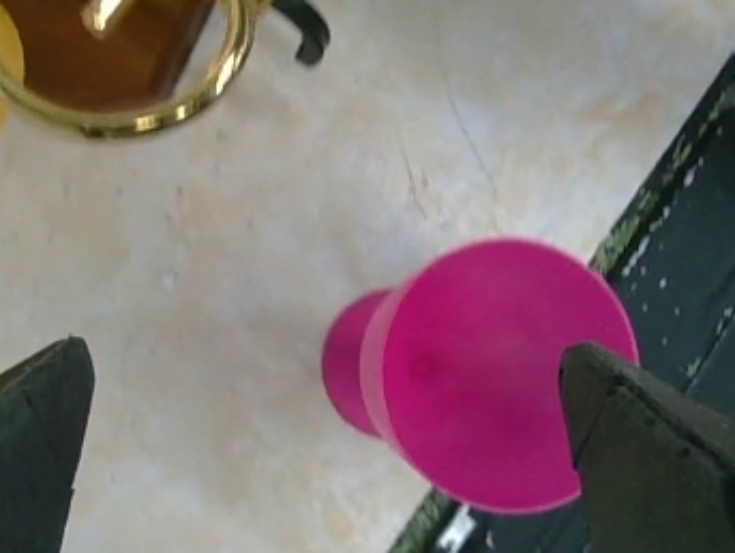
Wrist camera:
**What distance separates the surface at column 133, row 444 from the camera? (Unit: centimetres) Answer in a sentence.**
The surface at column 133, row 444 is at a depth of 39.1 centimetres.

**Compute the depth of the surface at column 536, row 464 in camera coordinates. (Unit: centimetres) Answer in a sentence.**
The camera is separated from the surface at column 536, row 464 by 25.6 centimetres.

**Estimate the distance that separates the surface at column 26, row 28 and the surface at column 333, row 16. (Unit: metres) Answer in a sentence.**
The segment joining the surface at column 26, row 28 and the surface at column 333, row 16 has a length of 0.150 metres.

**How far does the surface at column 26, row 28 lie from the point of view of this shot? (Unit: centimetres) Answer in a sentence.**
The surface at column 26, row 28 lies at roughly 38.1 centimetres from the camera.

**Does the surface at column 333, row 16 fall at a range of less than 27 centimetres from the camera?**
no

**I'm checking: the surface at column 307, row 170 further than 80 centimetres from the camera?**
no

